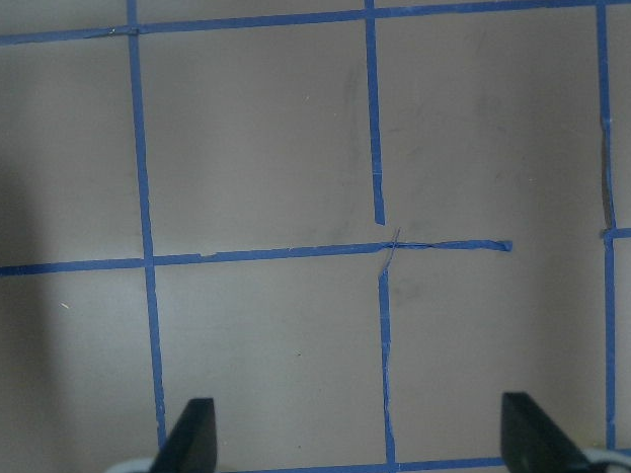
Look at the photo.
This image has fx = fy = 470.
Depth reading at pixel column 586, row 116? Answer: Approximately 48 centimetres
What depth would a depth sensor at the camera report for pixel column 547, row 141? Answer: Approximately 48 centimetres
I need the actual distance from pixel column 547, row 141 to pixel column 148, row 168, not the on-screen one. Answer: Approximately 41 centimetres
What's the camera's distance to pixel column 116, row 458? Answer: Approximately 51 centimetres
